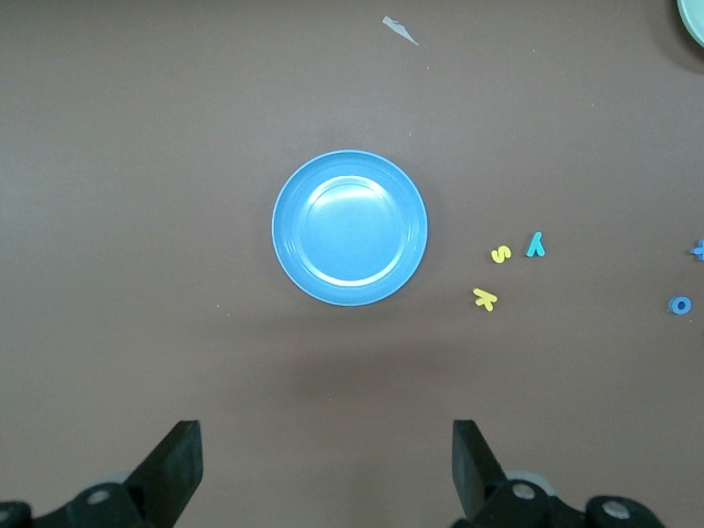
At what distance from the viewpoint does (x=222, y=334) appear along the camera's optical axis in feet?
1.919

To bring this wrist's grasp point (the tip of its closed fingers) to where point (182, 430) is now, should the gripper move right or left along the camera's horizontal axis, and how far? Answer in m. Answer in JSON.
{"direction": "left", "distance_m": 0.047}

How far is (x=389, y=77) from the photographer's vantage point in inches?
21.27

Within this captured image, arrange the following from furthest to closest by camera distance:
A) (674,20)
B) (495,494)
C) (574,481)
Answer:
(574,481), (674,20), (495,494)

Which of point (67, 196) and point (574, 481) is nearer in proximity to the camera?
point (67, 196)

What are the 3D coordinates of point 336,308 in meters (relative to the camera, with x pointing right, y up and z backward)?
(-0.026, -0.054, -0.578)

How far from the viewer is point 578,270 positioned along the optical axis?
1.863 feet

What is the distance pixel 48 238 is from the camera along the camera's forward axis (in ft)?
1.873

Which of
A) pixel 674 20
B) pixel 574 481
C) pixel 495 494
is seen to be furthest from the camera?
pixel 574 481

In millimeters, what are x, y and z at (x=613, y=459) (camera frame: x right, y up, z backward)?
(367, -271, -601)

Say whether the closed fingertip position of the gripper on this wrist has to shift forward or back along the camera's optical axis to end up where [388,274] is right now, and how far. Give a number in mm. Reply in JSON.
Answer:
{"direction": "forward", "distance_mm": 396}

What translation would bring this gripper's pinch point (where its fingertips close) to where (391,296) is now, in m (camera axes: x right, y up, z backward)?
(0.058, 0.025, -0.411)

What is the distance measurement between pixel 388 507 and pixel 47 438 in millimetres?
501

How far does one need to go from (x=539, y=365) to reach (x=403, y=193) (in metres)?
0.303

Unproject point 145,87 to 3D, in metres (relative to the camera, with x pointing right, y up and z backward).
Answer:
(-0.270, 0.234, -0.545)

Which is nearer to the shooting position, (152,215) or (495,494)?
(495,494)

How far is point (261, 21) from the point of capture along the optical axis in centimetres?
53.4

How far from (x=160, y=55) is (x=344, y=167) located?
10.88 inches

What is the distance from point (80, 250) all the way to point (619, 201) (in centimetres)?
72.3

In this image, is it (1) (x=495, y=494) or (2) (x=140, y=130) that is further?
(2) (x=140, y=130)

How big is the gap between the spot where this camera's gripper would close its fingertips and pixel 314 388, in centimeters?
44.4

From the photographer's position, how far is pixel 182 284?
1.892 ft

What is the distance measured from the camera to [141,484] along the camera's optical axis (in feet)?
0.373

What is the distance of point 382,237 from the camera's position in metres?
0.560

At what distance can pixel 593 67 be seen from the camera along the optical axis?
1.758 feet

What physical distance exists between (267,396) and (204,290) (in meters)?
0.171

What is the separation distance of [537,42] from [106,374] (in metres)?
0.727
